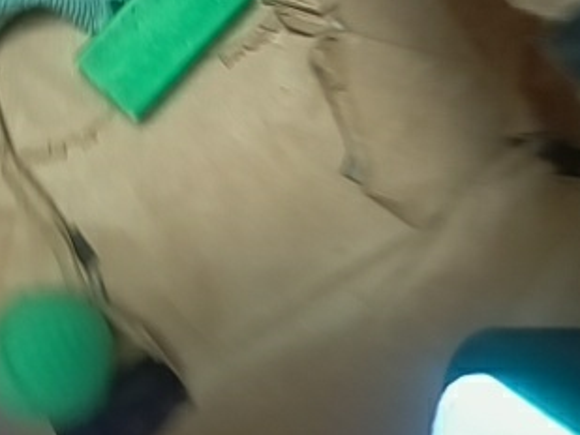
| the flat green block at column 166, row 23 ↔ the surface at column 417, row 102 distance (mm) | 92 |
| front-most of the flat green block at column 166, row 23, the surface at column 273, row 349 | flat green block at column 166, row 23 |
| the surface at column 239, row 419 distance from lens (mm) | 225 |
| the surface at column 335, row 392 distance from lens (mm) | 229 |
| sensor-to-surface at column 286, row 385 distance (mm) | 227 |
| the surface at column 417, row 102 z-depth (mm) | 225 |
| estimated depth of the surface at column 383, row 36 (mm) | 220 |
